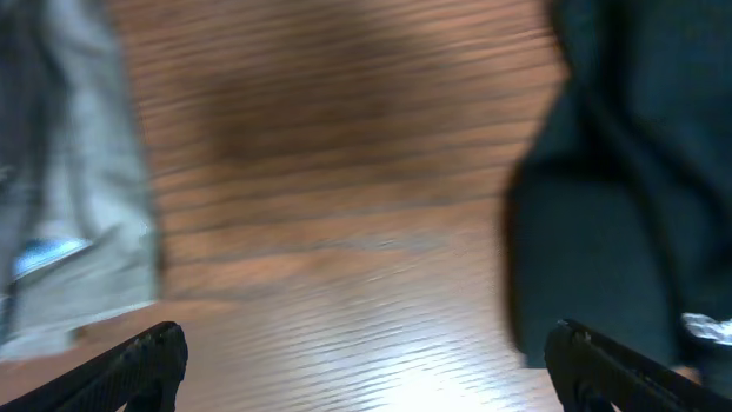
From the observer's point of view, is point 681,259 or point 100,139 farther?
point 681,259

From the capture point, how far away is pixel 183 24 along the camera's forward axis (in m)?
0.188

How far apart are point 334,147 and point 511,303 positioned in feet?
0.386

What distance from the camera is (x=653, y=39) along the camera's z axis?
19.2 centimetres

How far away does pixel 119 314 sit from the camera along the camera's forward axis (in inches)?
6.93

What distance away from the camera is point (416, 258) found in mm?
190

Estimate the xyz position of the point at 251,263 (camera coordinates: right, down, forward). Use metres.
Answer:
(-0.056, 0.028, 0.187)

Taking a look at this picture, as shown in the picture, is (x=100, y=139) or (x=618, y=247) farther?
(x=618, y=247)

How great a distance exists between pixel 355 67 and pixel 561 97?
10.6 cm

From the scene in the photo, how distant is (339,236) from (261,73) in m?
0.089

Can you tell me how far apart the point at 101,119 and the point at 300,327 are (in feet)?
0.432

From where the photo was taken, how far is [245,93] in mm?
188

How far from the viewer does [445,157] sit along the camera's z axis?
0.191m

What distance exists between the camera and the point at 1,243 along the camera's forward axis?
139 millimetres

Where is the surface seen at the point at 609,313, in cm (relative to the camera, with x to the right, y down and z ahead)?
(12.1, 5.4, 18.9)

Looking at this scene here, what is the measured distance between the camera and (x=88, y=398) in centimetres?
6.4

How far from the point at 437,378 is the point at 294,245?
97 millimetres

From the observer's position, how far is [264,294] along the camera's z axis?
18.7cm

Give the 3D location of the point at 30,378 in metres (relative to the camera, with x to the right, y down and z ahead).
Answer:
(-0.161, 0.083, 0.182)

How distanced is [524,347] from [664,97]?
146 mm
